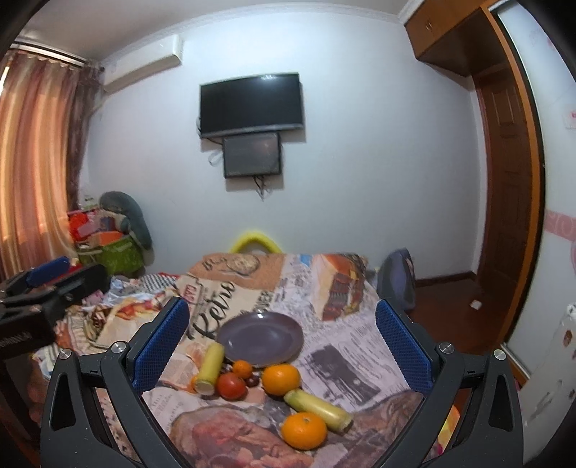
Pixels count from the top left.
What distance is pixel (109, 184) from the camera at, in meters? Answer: I'd estimate 1.539 meters.
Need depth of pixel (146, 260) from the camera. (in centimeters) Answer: Its depth is about 170.0 centimeters.
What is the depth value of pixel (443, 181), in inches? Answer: 56.9 inches.
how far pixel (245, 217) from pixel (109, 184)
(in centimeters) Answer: Roughly 134.9 centimeters.
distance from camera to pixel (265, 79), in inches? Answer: That's 50.1 inches.
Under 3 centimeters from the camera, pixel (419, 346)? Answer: No
